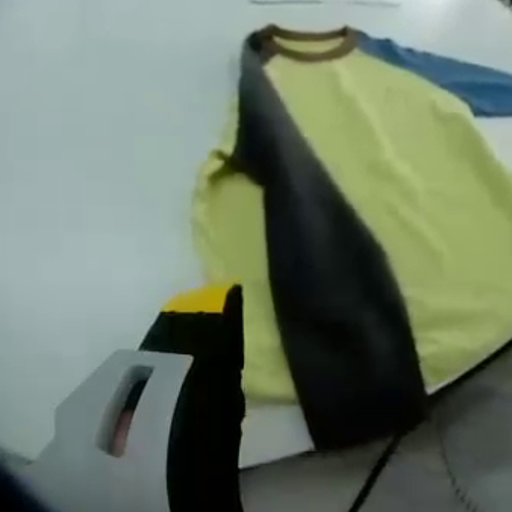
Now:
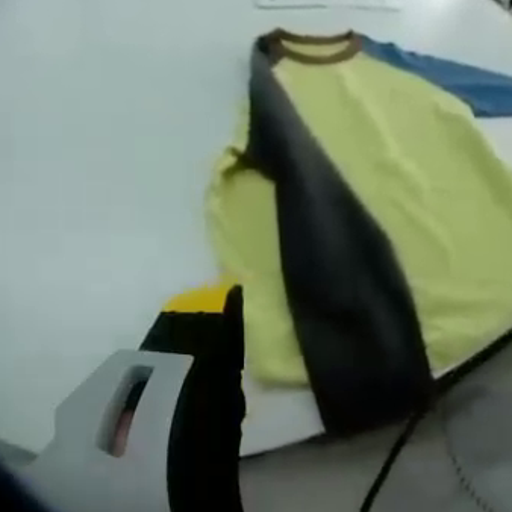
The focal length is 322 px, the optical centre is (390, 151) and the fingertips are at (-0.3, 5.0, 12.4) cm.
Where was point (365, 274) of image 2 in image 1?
[357, 285]
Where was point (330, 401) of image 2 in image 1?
[318, 417]
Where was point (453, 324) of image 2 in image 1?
[449, 337]
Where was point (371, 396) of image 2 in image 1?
[362, 411]
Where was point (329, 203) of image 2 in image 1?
[319, 208]
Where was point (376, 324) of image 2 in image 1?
[367, 338]
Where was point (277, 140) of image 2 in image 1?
[266, 139]
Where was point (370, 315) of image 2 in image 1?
[361, 329]
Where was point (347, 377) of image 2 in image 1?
[337, 393]
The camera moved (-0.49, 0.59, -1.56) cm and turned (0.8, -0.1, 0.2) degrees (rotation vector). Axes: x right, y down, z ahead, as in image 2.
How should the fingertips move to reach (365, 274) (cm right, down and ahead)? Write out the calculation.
In image 1: (357, 285)
Lens distortion: too large to triangulate
Depth by eye ~ 23.5 cm
Right of the camera ~ -1.9 cm
Down from the camera ~ 9.5 cm
Offset = (right, down, depth) - fingertips = (-1.9, 9.5, 23.5) - (-0.3, 5.0, 12.4) = (-1.6, 4.5, 11.1) cm
Would closing now pinch that exact spot? no
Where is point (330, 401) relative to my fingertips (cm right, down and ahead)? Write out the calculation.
In image 1: (318, 417)
Lens distortion: too large to triangulate
Depth by eye ~ 16.4 cm
Right of the camera ~ -4.0 cm
Down from the camera ~ 16.7 cm
Offset = (right, down, depth) - fingertips = (-4.0, 16.7, 16.4) - (-0.3, 5.0, 12.4) = (-3.7, 11.7, 4.0) cm
Would closing now pinch that exact spot? no
